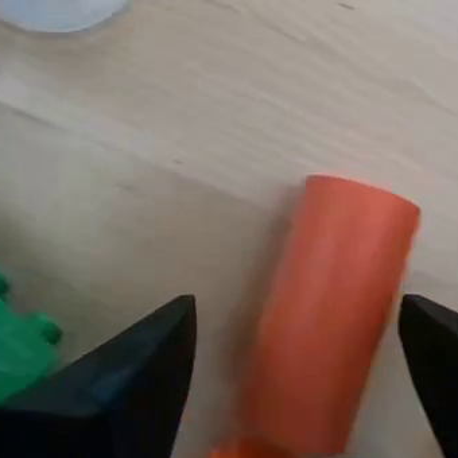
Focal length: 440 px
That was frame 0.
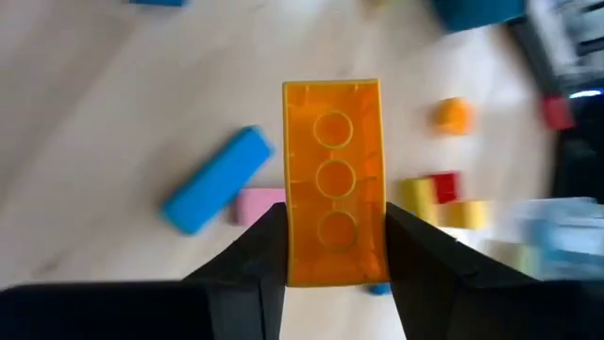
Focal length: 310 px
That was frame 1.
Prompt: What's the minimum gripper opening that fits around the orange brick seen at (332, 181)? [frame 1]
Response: Around 0.032 m.

